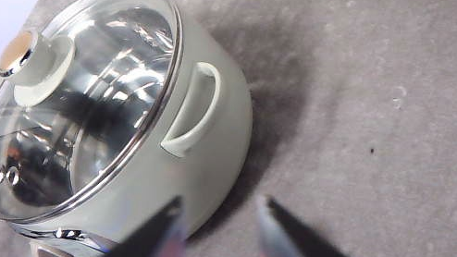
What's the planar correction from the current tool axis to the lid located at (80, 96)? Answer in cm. The gripper should go 15.9cm left and 6.8cm down.
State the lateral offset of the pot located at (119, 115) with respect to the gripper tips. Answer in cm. Maybe 11.8cm left.
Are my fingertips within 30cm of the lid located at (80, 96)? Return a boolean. False
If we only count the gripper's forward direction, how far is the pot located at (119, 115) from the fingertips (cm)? About 33.7cm.
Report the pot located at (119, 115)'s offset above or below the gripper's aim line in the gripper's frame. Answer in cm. It's 9.0cm down in the gripper's frame.
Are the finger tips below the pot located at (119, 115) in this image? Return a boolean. True.
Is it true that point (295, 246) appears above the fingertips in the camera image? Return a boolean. False.
